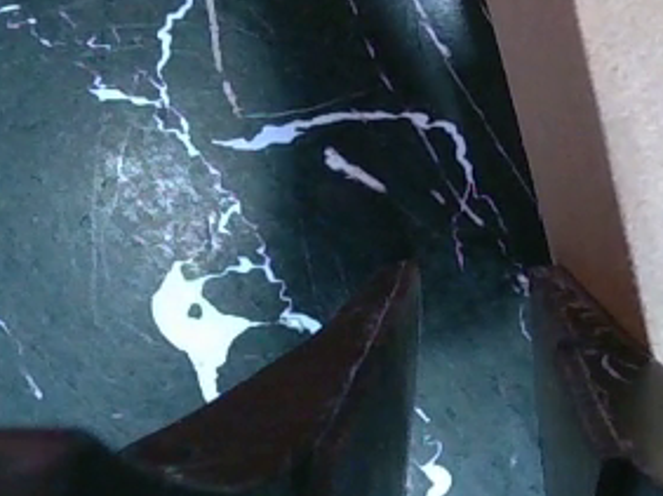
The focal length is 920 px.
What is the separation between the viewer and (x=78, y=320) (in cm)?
15.6

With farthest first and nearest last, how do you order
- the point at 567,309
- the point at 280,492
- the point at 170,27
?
the point at 170,27 > the point at 567,309 > the point at 280,492

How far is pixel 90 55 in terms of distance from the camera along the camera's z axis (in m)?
0.142

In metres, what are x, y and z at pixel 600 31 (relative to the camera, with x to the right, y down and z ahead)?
(0.028, -0.022, 0.091)

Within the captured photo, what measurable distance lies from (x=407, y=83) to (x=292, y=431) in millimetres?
74

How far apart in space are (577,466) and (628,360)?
0.56 inches

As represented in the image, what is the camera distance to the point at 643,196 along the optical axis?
96mm

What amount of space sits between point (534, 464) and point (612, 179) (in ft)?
0.273

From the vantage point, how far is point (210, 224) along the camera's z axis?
151mm

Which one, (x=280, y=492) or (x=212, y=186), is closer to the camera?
(x=280, y=492)

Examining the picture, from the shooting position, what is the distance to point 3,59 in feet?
0.468

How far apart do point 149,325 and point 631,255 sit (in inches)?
3.36

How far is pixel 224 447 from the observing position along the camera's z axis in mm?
78

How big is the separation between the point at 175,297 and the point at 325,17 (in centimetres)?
5.1

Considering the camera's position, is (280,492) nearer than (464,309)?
Yes

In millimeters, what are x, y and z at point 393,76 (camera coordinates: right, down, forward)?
(10, -27, 143)

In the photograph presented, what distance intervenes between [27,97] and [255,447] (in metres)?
0.086

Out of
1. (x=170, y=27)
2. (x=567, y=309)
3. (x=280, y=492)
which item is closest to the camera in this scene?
(x=280, y=492)

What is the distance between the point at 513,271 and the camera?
0.502 ft

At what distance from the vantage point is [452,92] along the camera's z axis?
0.143 metres

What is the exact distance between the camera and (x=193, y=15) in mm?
140

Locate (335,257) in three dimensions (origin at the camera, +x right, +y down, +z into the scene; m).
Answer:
(0.001, 0.001, 0.152)
